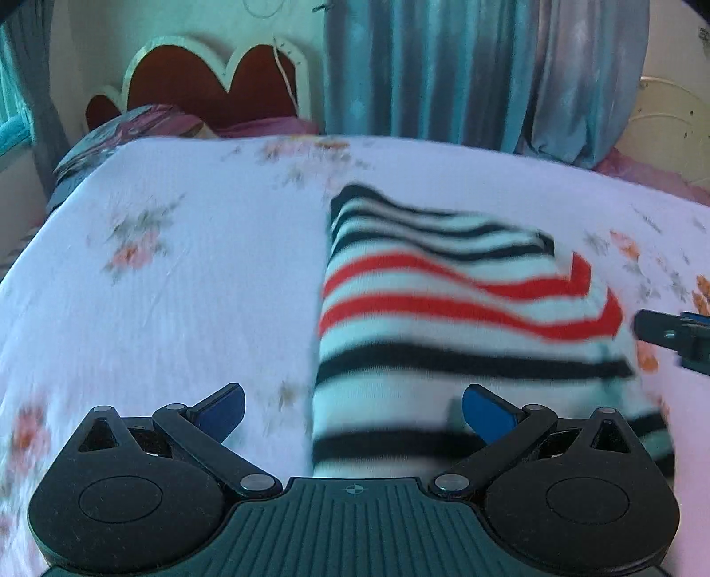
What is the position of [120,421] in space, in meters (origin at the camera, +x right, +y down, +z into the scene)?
(-0.067, 0.033, 0.074)

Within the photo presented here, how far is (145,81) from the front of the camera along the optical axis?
1.061m

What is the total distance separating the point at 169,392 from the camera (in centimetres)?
18.3

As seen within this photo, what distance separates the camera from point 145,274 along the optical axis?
0.251 meters

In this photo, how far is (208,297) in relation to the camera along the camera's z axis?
0.237 meters

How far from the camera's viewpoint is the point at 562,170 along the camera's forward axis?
42.2 cm

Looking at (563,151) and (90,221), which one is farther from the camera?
(563,151)

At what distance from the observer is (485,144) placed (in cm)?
128.6

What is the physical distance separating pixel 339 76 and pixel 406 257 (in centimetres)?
128.5

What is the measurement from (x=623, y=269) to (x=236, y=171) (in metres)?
0.457

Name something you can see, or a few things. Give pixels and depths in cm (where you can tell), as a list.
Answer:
- red scalloped headboard (208, 84): 112.5 cm
- small striped garment (466, 310)
- floral bedsheet (177, 266): 25.9 cm

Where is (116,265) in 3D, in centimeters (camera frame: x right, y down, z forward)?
(-22.6, -4.0, 25.6)

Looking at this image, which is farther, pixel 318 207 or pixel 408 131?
pixel 408 131

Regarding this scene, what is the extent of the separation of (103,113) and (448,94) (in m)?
1.715

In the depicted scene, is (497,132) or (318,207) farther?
(497,132)

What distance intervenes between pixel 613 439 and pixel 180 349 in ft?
0.780

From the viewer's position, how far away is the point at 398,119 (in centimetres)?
124.5

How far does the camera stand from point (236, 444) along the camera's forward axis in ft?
0.537
